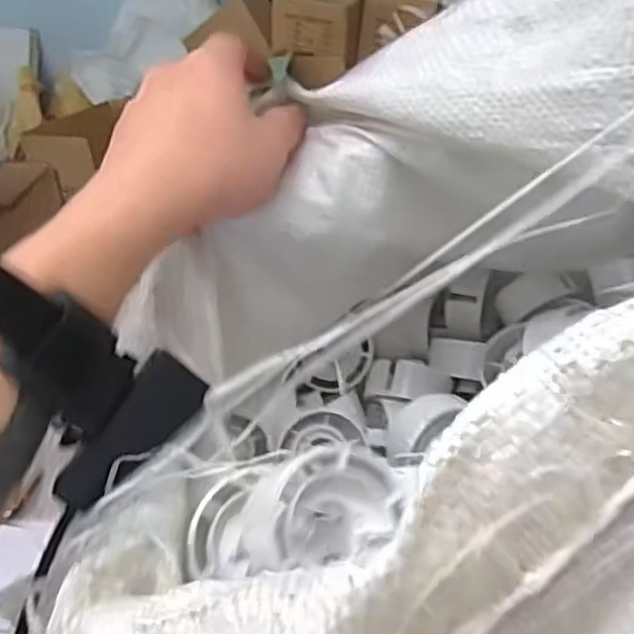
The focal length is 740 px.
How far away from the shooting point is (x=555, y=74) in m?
0.27

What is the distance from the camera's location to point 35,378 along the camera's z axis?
259 mm

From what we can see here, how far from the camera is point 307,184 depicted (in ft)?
1.15

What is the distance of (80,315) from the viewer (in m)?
0.27

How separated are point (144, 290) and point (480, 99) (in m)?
0.17

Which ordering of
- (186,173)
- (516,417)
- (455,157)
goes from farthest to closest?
(455,157) → (186,173) → (516,417)

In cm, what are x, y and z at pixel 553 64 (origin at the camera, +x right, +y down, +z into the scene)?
(8.7, -9.4, 27.1)

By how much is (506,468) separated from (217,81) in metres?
0.24

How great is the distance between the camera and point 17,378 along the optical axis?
25.5 centimetres

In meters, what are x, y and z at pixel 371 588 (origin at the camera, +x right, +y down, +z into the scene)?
(0.008, 0.043, 0.123)

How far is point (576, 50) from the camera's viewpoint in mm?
265

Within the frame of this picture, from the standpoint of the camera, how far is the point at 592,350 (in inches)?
5.03

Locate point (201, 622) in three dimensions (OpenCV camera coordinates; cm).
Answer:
(-2.4, 6.1, 15.5)

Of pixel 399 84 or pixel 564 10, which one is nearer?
pixel 564 10

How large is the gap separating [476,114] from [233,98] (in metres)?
0.10

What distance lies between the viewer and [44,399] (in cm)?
26.3

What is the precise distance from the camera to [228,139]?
0.31 m

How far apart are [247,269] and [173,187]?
0.304 feet

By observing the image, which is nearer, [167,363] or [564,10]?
[564,10]

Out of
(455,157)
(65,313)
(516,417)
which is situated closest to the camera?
(516,417)

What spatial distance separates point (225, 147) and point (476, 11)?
0.381 ft

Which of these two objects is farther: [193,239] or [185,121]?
[193,239]

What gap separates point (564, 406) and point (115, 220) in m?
0.19
